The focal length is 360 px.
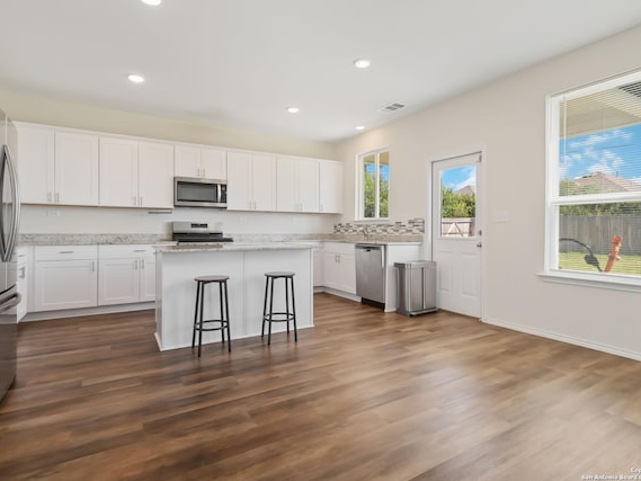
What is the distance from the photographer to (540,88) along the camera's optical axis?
376 cm

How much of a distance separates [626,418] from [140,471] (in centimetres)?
262

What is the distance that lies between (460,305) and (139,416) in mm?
3882

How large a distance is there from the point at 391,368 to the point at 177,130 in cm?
485

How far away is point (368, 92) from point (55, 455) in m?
4.42

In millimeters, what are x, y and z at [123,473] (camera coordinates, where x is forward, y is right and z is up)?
(1595, -874, -1033)

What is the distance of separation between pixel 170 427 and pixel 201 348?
1.28 metres

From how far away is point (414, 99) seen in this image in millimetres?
4748

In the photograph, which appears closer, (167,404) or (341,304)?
(167,404)

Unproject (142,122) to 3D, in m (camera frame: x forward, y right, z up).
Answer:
(5.40, -2.67, 1.78)

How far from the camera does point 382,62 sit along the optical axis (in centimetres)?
370

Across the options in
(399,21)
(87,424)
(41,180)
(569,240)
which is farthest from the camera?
(41,180)

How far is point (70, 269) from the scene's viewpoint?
14.6 ft

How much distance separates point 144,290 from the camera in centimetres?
492

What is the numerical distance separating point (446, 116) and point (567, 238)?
2137 mm

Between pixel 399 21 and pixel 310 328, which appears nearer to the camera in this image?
pixel 399 21

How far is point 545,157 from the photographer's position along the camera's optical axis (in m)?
3.70

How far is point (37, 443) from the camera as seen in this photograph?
1.82 m

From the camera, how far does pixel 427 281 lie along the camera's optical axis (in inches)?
190

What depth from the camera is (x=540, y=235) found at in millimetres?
3769

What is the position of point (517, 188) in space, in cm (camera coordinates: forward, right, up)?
(397, 215, 57)

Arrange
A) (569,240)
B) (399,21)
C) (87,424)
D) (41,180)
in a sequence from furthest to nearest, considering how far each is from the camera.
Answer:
(41,180), (569,240), (399,21), (87,424)

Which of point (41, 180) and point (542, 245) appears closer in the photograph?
point (542, 245)
